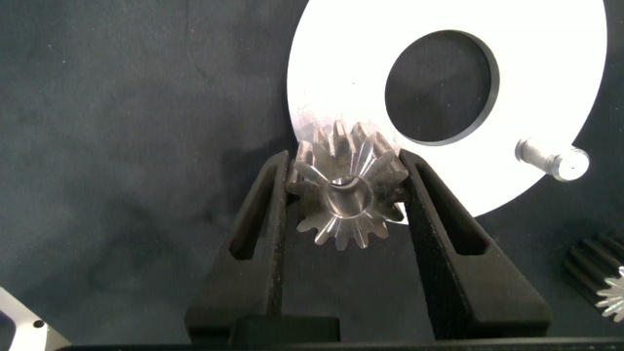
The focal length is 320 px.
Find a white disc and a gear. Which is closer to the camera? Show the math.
White disc: pixel (540, 37), depth ≈ 12.9 cm
Gear: pixel (349, 172), depth ≈ 10.3 cm
Compare the depths: 10.3 < 12.9
Answer: gear
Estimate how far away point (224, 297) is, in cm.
6.6
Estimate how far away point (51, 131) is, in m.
0.157
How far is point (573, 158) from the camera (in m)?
0.122
